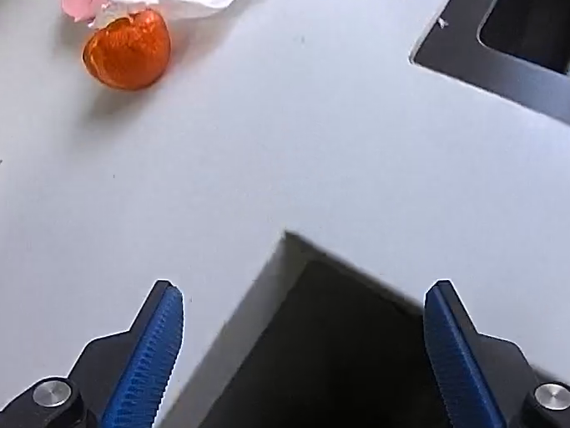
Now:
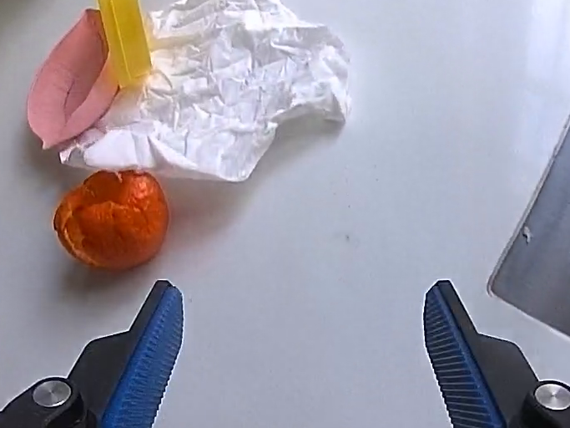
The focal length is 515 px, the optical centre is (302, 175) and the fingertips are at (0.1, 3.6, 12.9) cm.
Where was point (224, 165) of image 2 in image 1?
[211, 1]
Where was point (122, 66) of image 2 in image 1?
out of view
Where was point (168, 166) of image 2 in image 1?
[169, 3]
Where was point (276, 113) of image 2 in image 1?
out of view
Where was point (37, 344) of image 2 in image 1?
[68, 163]
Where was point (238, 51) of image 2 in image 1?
out of view
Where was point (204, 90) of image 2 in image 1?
out of view
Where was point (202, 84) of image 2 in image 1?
out of view
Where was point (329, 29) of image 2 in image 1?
out of view
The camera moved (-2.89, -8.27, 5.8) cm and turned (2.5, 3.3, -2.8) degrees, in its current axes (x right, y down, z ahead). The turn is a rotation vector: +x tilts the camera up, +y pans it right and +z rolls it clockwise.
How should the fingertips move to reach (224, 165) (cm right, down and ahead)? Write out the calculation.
In image 1: (211, 1)
Lens distortion: too large to triangulate
Estimated depth ≈ 21.2 cm
Right of the camera = (x - centre x) · depth / focal length = (224 - 302) · 21.2 / 515 = -3.2 cm
Down from the camera = (y - centre y) · depth / focal length = (165 - 175) · 21.2 / 515 = -0.4 cm
Offset = (right, down, depth) - fingertips = (-3.2, -0.4, 21.2) - (0.1, 3.6, 12.9) = (-3.3, -4.0, 8.3) cm
Between the fingers? no
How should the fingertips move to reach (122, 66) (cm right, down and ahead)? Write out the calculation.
In image 1: out of view, so can't triangulate
Estimated depth ≈ 24.3 cm
Right of the camera ≈ -9.1 cm
Down from the camera ≈ -5.5 cm
Offset = (right, down, depth) - fingertips = (-9.1, -5.5, 24.3) - (0.1, 3.6, 12.9) = (-9.2, -9.1, 11.4) cm
Between the fingers? no
